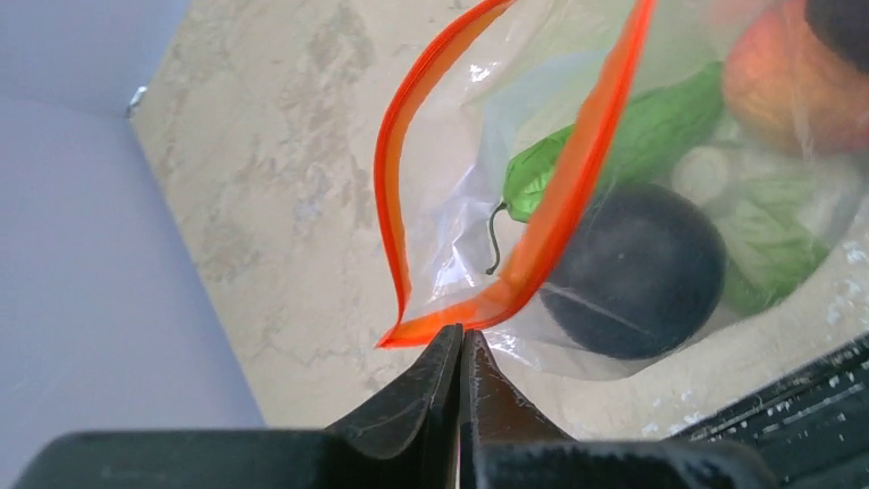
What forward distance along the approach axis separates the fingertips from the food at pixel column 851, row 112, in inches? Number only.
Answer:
6.0
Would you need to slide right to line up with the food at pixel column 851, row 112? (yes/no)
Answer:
yes
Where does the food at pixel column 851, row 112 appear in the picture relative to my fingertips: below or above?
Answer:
above
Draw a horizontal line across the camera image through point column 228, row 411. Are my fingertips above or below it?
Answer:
above
